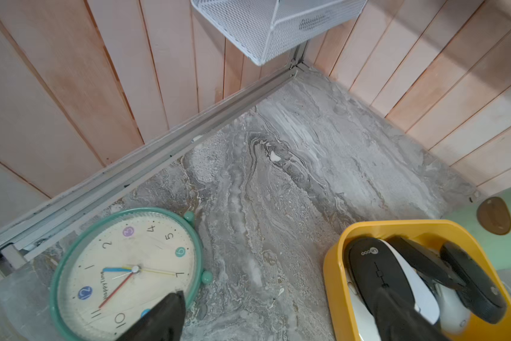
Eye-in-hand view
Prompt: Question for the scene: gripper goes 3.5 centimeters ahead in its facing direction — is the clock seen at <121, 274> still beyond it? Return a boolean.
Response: True

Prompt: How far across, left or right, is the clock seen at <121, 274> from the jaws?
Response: 15.3 centimeters to the left.

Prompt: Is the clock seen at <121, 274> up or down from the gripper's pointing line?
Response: Down.

